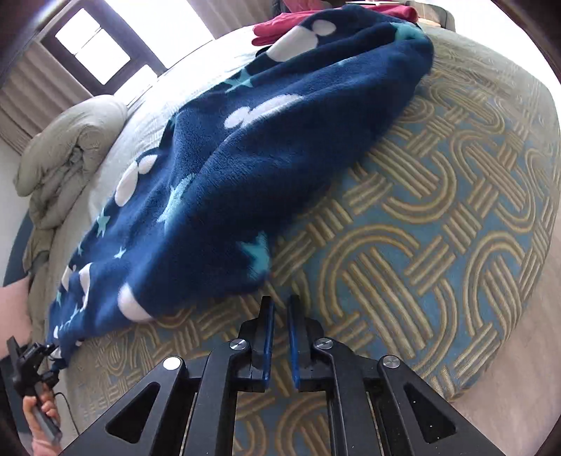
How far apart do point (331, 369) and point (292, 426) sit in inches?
2.51

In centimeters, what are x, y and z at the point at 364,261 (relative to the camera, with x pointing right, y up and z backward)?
(4.1, -0.7, -10.3)

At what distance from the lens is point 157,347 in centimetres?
14.3

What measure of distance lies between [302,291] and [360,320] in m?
0.033

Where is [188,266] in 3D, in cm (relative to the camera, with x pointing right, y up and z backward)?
(-5.6, -1.2, -12.0)

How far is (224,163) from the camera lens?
118 mm

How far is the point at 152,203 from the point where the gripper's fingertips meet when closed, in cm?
18.6

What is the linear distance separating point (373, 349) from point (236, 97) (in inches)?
11.05

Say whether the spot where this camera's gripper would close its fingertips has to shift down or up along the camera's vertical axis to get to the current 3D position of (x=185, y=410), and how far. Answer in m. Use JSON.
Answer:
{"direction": "down", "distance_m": 0.019}

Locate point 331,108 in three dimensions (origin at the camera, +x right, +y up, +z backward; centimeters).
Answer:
(3.1, 8.8, -11.7)

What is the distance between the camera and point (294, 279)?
11.4 cm

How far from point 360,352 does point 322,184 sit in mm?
95

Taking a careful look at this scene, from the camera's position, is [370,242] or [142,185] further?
[142,185]

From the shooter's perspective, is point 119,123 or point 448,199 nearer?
point 448,199

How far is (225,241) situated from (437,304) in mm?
116

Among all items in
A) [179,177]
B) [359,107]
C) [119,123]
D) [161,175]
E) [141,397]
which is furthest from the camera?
[119,123]

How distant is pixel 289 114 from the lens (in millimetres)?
119

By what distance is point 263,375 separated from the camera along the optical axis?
65 mm

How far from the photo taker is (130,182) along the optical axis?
251 millimetres

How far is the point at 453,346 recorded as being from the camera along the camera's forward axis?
7.0cm

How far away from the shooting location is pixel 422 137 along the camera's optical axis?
0.366 ft

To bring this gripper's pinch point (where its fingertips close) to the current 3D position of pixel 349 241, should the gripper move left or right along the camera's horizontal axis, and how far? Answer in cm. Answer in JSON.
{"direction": "right", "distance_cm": 3.3}

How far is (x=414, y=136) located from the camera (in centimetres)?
11.5

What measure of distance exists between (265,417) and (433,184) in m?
0.165

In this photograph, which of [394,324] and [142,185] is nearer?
[394,324]

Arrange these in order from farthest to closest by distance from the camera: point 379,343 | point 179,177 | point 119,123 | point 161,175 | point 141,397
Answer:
1. point 119,123
2. point 161,175
3. point 179,177
4. point 379,343
5. point 141,397

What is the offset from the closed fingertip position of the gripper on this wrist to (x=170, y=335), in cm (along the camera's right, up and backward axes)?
(-8.7, -3.2, -1.2)
